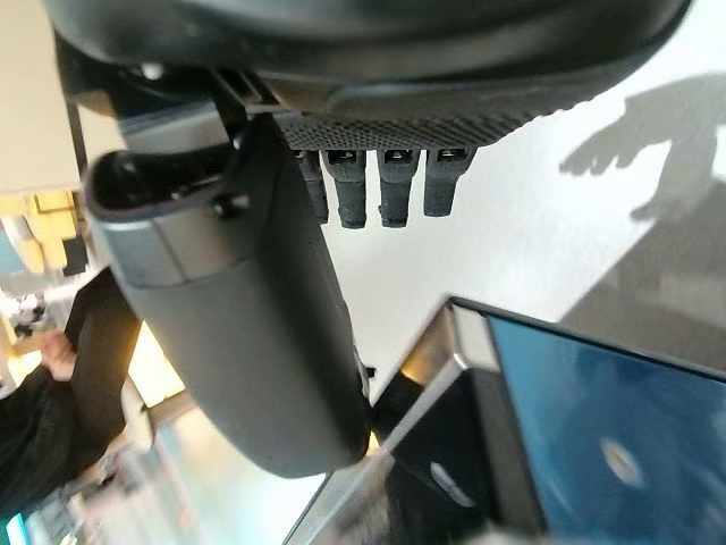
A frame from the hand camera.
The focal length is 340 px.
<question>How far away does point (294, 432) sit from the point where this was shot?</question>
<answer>About 7.7 cm.</answer>
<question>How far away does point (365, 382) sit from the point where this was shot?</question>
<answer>About 10.3 cm.</answer>
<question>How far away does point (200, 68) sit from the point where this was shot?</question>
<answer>About 4.6 cm.</answer>
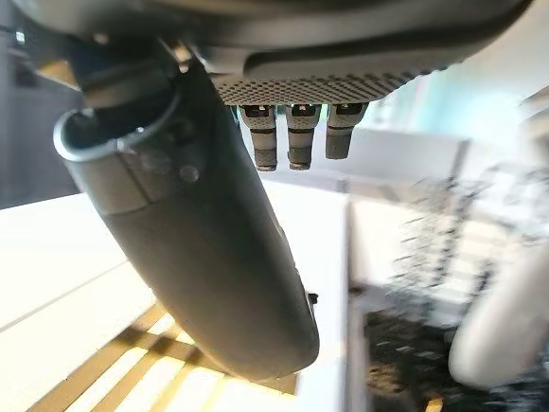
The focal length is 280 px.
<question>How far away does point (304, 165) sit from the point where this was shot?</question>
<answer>About 18.0 cm.</answer>
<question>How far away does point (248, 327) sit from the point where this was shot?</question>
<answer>About 7.1 cm.</answer>
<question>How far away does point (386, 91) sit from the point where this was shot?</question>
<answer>About 7.5 cm.</answer>
